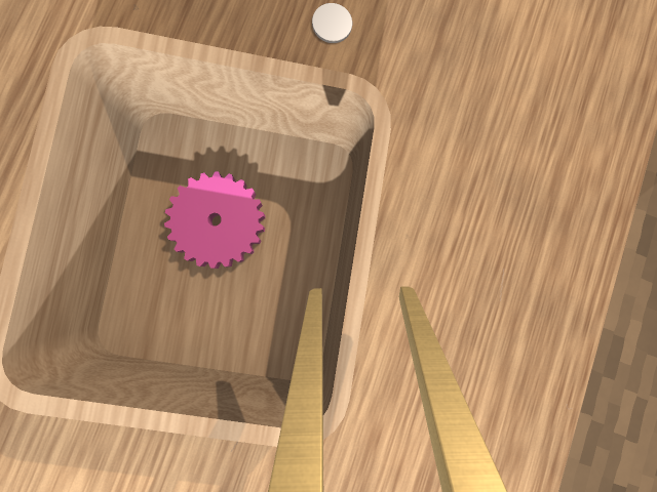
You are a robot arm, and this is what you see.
What's the distance from my viewpoint to the bin at (119,269) (cm)? Number only.
17.9

What's the length of the vector from the coin at (332,23) to the gear at (201,214) (cm)? Number only.
12.7

Please tell me the depth of the spot at (420,197) as seen from the camera. I need it in cm. Number only.
19.6

Estimate the distance between the camera and the gear at (201,214). I need it in cm. Number only.
17.5

More than 10cm between the camera and the spot at (520,136)? True or false?
True

Depth estimate for the coin at (332,23), please. I need it in cm. Number only.
19.8

At what distance from the camera does the spot at (535,227) appear (cm)? Number only.
20.0

Depth estimate for the spot at (101,54), please. I need it in cm. Number only.
13.5

